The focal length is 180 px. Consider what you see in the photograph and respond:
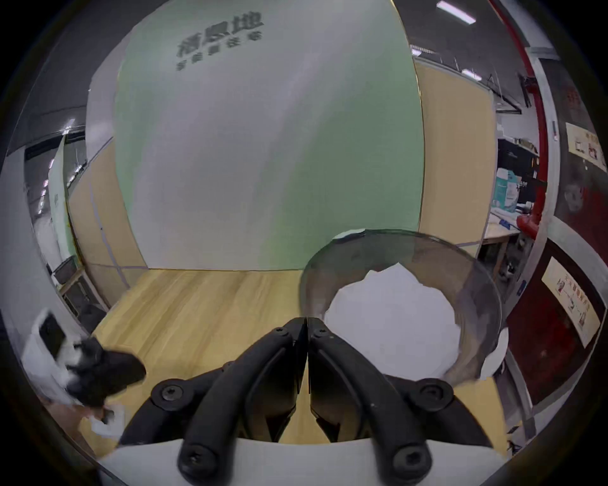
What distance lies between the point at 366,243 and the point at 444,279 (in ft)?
0.66

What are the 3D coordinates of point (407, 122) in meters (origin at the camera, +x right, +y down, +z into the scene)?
(0.268, -0.313, 0.348)

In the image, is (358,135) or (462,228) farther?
(462,228)

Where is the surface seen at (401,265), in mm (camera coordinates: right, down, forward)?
(228, 52, 382)

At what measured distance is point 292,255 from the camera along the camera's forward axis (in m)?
0.55

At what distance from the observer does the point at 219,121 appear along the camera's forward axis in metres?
0.39

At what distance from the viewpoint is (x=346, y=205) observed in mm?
468

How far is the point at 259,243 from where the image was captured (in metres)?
0.54

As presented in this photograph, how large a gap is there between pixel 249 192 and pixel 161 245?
470 mm

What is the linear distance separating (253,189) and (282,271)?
0.891ft

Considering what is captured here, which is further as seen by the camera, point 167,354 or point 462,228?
point 462,228

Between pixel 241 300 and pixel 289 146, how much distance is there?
43.5 cm

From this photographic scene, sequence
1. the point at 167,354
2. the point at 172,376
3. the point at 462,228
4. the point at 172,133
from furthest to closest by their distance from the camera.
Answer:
the point at 462,228 > the point at 172,133 > the point at 167,354 > the point at 172,376

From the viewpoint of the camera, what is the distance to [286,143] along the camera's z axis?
41.0 cm

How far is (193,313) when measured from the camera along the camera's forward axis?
0.43m

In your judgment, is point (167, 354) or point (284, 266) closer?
point (167, 354)

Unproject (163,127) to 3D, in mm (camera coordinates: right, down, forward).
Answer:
(-459, -379, 386)

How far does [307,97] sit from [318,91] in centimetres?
3.2

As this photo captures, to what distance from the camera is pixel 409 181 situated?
41.6cm

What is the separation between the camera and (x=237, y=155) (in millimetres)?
430

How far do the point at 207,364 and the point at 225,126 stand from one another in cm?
59.0

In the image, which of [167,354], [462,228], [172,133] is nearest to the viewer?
[167,354]

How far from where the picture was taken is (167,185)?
47.6 cm
